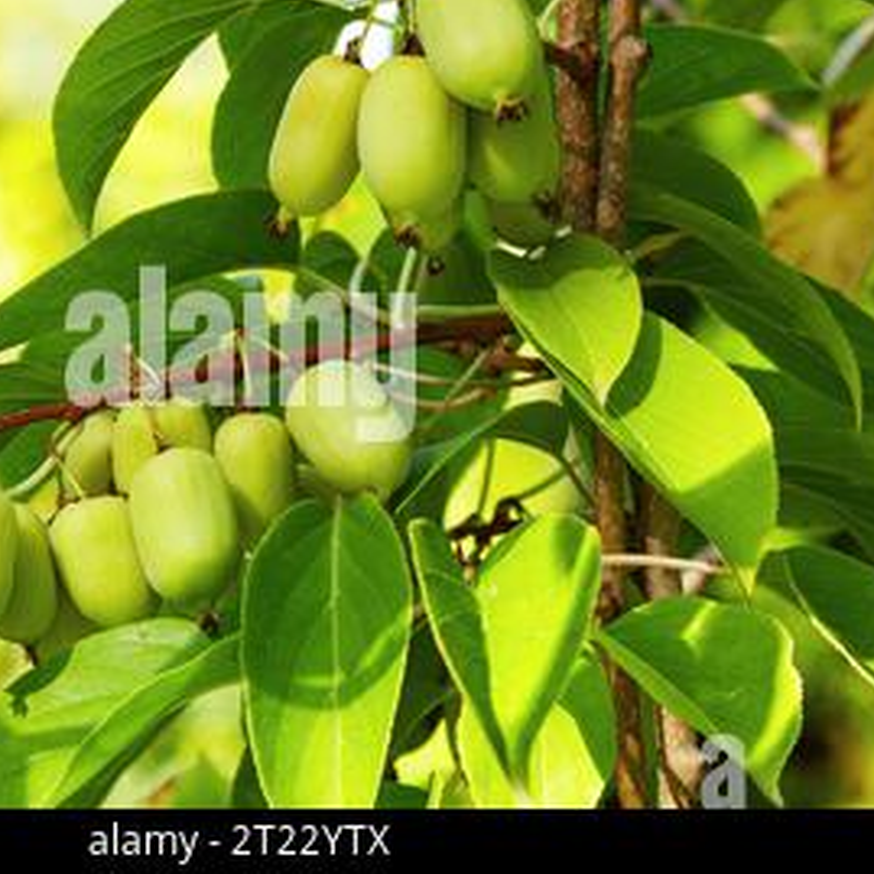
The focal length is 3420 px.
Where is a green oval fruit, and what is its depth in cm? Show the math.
Position in the image: (411, 141)
Edges: (401, 56), (420, 219)
Span in pixels = √((420 − 401)² + (219 − 56)²) = 164 px
Actual span ≈ 2.6 cm
Depth = focal length × actual span / span in pixels = 3420 × 2.6 / 164 = 54.2 cm
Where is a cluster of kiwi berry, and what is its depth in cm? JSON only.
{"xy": [121, 524], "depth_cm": 56.7}
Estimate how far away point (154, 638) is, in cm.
57.2
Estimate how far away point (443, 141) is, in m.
0.55
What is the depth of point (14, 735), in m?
0.56
